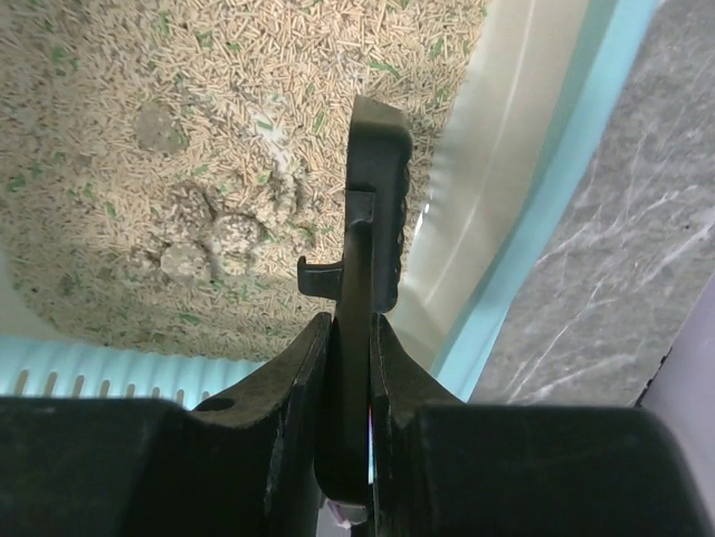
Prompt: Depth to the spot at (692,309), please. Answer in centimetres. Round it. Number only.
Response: 40

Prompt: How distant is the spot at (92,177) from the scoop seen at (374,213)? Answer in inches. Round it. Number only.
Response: 8

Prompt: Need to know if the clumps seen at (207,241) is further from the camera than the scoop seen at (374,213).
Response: Yep

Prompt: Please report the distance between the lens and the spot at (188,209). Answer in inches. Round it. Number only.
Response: 11

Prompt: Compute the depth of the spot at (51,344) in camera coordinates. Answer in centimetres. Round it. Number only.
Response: 24

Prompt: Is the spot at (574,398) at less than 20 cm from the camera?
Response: Nope

